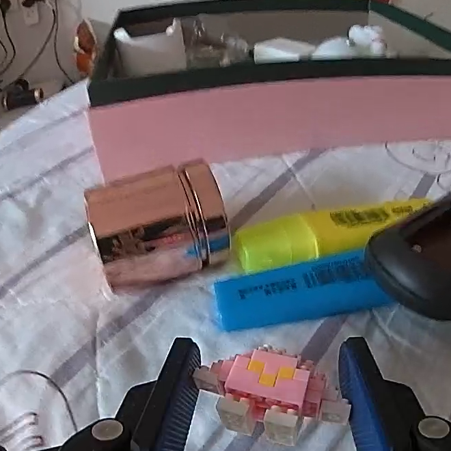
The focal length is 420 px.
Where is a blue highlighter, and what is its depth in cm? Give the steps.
Position in the image: (326, 285)
Endpoints: (294, 264), (307, 319)
Span in pixels = √((307 − 294)² + (319 − 264)²) = 57 px
Physical span ≈ 2.2 cm
Distance = focal length × physical span / span in pixels = 420 × 2.2 / 57 = 16.2 cm
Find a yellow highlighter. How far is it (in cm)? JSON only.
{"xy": [318, 233], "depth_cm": 17.4}
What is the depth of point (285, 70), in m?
0.219
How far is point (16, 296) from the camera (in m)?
0.163
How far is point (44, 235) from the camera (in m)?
0.194
